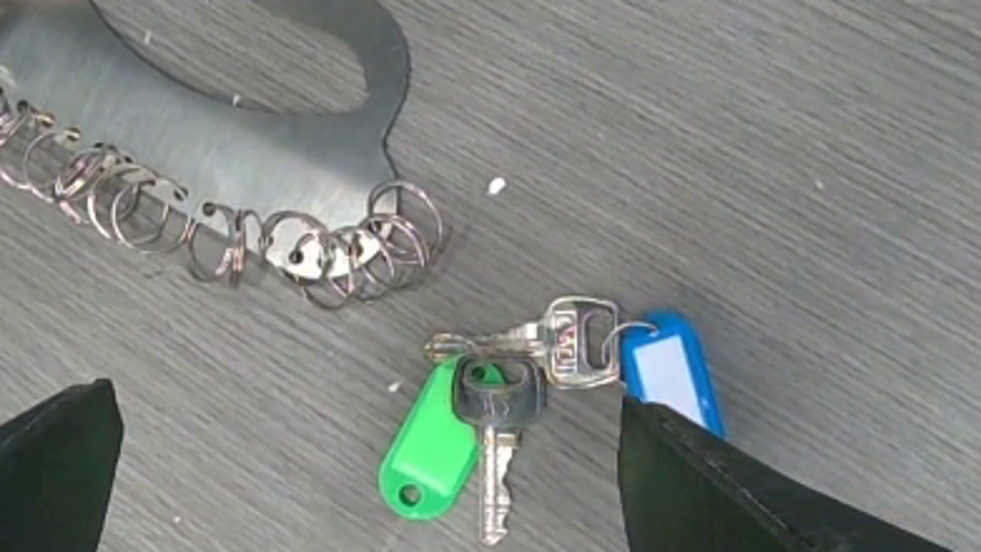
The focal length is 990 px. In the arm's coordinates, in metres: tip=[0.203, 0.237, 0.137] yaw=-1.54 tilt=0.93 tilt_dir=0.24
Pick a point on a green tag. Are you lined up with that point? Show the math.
Green tag: pixel (430, 465)
Going straight down, the gripper lands at: (488, 383)
Error right in the image ≈ -0.016 m
Error up in the image ≈ -0.023 m
Image right, in the arm's axes = (cos(yaw), sin(yaw)) = (cos(-1.54), sin(-1.54)) = (0.031, -1.000)
Image up, in the arm's axes = (-sin(yaw), cos(yaw)) = (1.000, 0.031)
Move = error right × image right + error up × image up = -0.016 × (0.031, -1.000) + (-0.023) × (1.000, 0.031) = (-0.023, 0.015) m
New position = tip + move = (0.203, 0.237) + (-0.023, 0.015) = (0.180, 0.252) m
Distance to move = √((-0.023)² + 0.015²) = 0.027 m
Lined up (within 0.02 m)? 0.027 ≥ 0.02, so no
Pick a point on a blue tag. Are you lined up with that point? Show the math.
Blue tag: pixel (663, 355)
Going straight down, the gripper lands at: (488, 383)
Error right in the image ≈ 0.044 m
Error up in the image ≈ 0.008 m
Image right, in the arm's axes = (cos(yaw), sin(yaw)) = (cos(-1.54), sin(-1.54)) = (0.031, -1.000)
Image up, in the arm's axes = (-sin(yaw), cos(yaw)) = (1.000, 0.031)
Move = error right × image right + error up × image up = 0.044 × (0.031, -1.000) + 0.008 × (1.000, 0.031) = (0.009, -0.044) m
New position = tip + move = (0.203, 0.237) + (0.009, -0.044) = (0.212, 0.193) m
Distance to move = √(0.009² + (-0.044)²) = 0.045 m
Lined up (within 0.02 m)? 0.045 ≥ 0.02, so no
